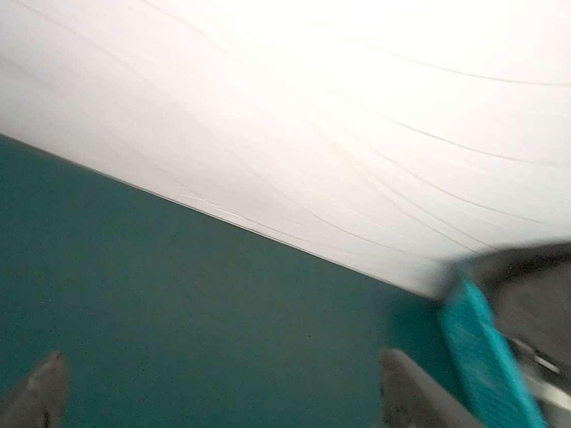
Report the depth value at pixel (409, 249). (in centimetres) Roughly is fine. approx. 65 centimetres
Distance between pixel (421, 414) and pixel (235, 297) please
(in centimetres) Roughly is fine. approx. 44 centimetres
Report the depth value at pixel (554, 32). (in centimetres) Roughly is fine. approx. 40 centimetres
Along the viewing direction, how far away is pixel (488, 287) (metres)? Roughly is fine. approx. 0.63 metres
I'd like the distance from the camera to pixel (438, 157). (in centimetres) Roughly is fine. approx. 51 centimetres
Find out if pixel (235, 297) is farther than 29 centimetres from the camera yes
